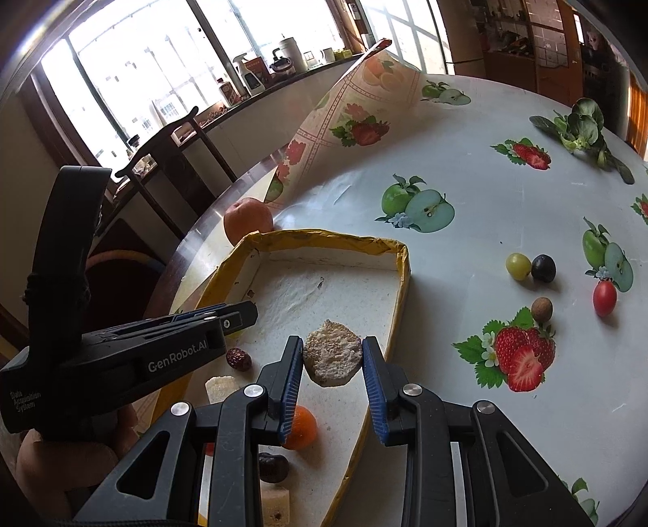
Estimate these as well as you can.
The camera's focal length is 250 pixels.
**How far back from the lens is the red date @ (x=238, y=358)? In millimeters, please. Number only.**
217

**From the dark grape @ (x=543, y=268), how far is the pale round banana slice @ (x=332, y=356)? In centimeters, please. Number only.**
20.5

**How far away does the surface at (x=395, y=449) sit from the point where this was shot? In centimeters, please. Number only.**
14.8

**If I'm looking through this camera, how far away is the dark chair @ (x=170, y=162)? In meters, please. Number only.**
0.834

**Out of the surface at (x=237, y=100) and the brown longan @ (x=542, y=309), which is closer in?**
brown longan @ (x=542, y=309)

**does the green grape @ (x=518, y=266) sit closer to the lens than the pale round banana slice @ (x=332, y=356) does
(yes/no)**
No

